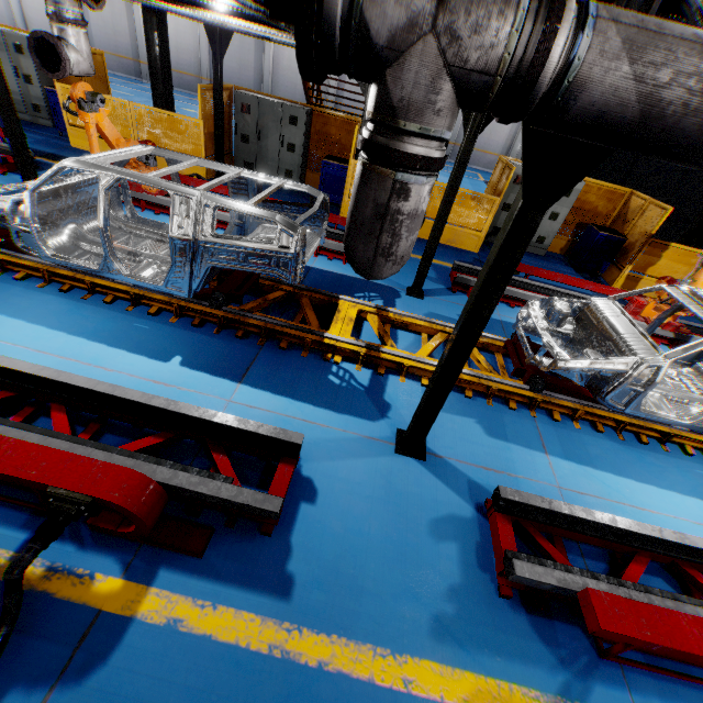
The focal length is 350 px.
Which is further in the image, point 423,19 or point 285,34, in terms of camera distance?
point 285,34

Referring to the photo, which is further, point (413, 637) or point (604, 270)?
point (604, 270)

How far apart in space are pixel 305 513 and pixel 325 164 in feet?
31.0

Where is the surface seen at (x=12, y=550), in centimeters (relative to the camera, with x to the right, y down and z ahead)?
(-254, 149, 263)

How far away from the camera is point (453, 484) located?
3.86 metres

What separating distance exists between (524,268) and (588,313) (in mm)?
2865

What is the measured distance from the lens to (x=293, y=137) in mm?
10211

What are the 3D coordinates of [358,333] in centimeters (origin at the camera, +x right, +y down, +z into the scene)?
(12, -30, 574)

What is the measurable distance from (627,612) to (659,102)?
326 cm

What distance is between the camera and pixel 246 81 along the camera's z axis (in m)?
22.1

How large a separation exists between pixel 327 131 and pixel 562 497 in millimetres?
11058

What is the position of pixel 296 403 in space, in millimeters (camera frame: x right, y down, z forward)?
(-680, 640, 4309)

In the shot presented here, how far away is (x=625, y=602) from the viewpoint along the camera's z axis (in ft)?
8.68

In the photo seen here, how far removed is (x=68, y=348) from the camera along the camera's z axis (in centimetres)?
425

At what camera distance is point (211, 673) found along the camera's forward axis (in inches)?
92.1

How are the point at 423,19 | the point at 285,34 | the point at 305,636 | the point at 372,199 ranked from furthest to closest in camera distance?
the point at 285,34, the point at 305,636, the point at 372,199, the point at 423,19

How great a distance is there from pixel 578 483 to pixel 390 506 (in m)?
2.45

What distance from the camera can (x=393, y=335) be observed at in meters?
5.90

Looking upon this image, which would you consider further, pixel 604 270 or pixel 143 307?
pixel 604 270

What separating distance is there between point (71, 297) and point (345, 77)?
902 inches

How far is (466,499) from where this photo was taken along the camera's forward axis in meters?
3.76

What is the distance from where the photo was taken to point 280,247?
4.07m

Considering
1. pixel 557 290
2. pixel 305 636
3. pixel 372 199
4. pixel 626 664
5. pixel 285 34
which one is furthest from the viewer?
pixel 557 290
